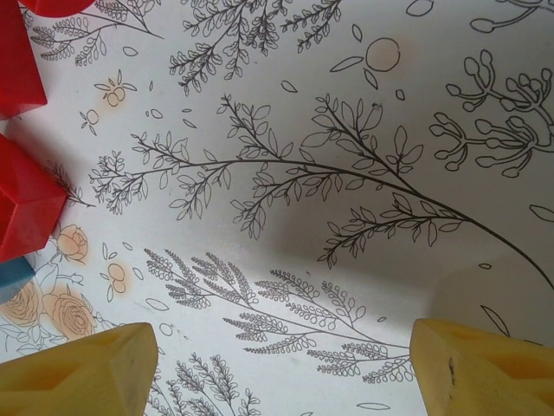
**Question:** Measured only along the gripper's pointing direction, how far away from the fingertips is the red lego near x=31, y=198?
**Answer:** Still 4.7cm.

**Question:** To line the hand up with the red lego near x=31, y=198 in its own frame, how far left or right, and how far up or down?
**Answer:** You'd move 9.5cm left and 2.1cm up.

